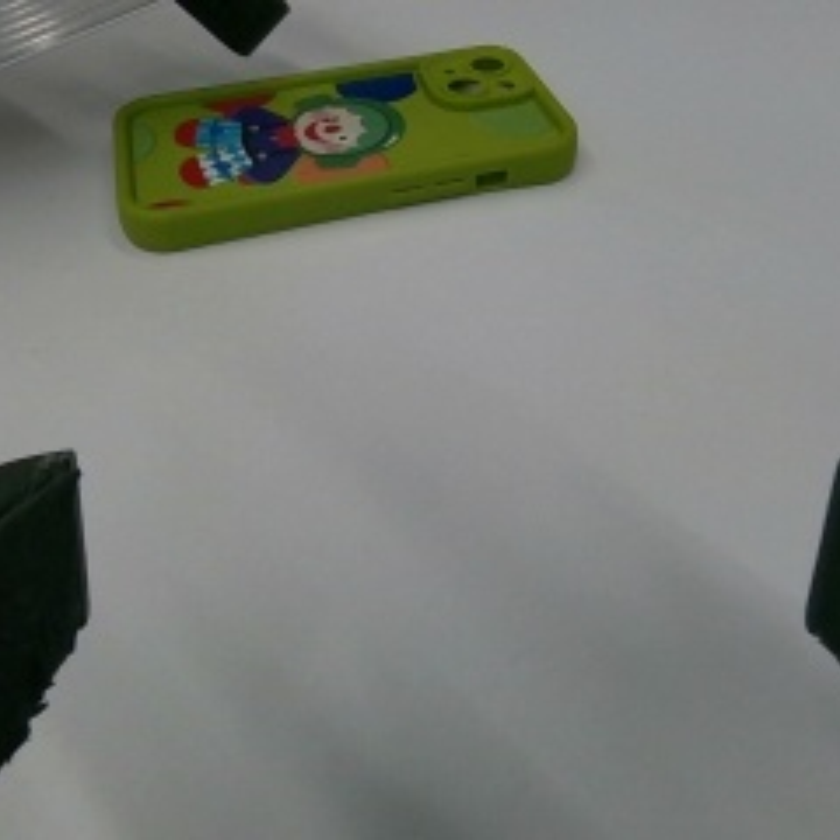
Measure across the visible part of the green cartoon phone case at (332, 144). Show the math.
True size ≈ 15.0 cm
Endpoints: (118, 180), (563, 106)
Size in the image = √((563 - 118)² + (180 - 106)²) = 451 px
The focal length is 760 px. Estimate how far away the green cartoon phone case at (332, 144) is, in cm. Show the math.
Distance from the camera = focal length · true size / size in the image = 760 · 15.0 / 451 = 25.3 cm
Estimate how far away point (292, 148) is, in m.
0.252
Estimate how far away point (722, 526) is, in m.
0.168
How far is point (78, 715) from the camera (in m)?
0.150
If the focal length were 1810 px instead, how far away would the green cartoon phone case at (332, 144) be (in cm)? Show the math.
Distance from the camera = focal length · true size / size in the image = 1810 · 15.0 / 451 = 60.2 cm
